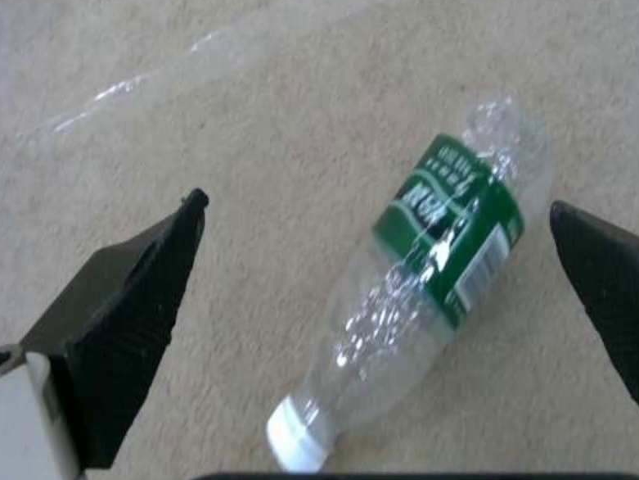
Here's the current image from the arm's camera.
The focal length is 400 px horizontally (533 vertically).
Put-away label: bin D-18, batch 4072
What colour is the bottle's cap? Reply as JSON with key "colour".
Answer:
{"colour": "white"}
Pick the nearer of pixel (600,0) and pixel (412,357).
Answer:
pixel (412,357)
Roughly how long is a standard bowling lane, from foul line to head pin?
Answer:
About 18 metres (60 feet)
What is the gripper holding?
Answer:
Nothing
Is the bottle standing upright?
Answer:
No, the bottle is lying on its side.
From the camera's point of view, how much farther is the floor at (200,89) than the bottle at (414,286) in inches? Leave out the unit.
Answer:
6.2
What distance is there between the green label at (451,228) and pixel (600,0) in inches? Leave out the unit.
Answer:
6.8
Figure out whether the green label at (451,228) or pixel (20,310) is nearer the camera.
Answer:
green label at (451,228)
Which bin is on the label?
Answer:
The label says bin D-18.
